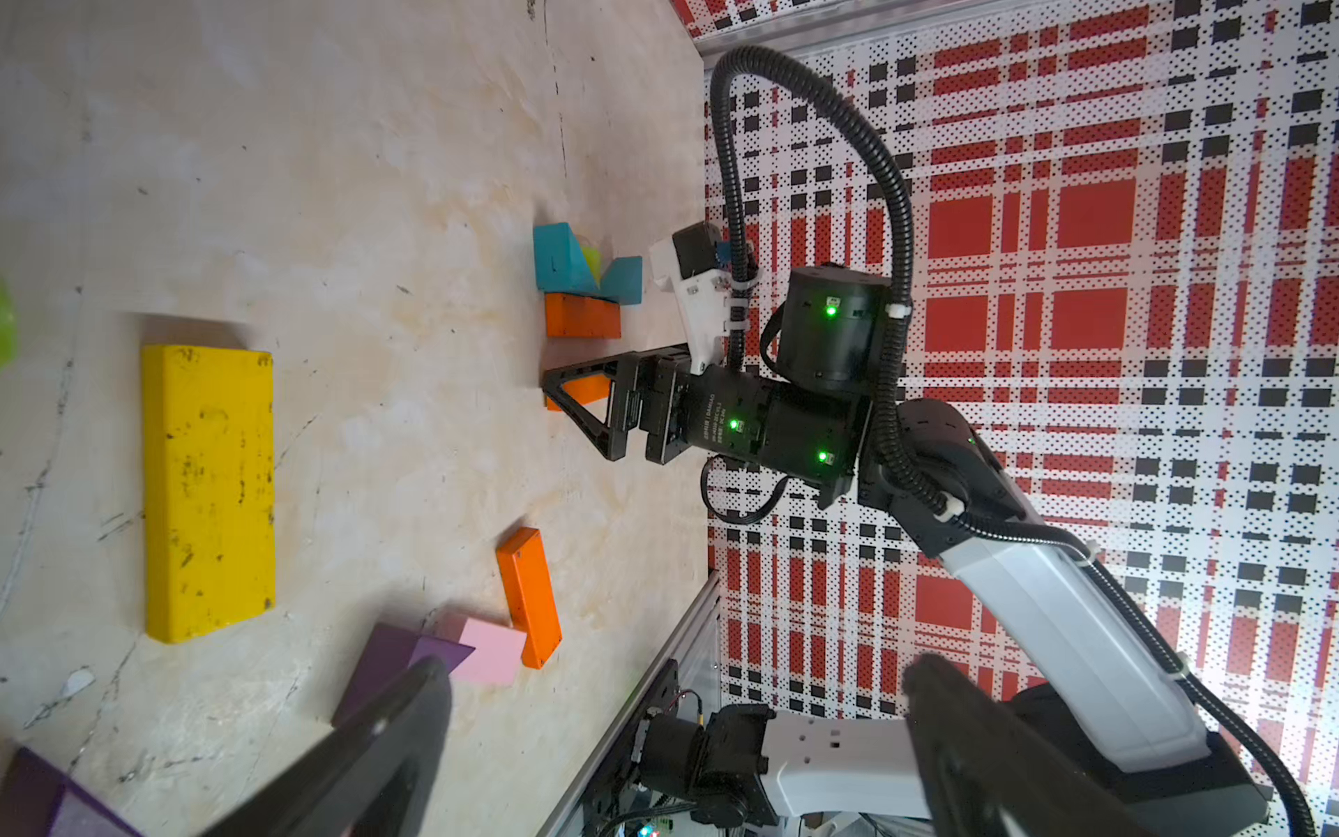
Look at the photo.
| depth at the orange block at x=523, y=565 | 30.0 cm |
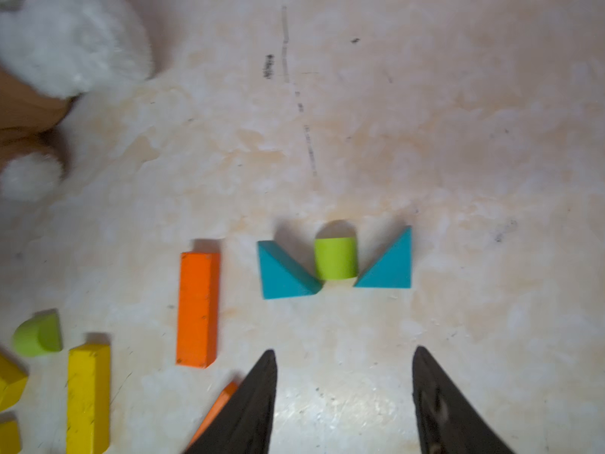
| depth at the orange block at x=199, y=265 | 21.8 cm |
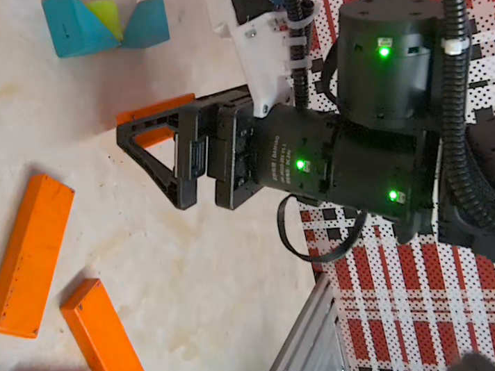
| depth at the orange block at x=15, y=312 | 26.8 cm |
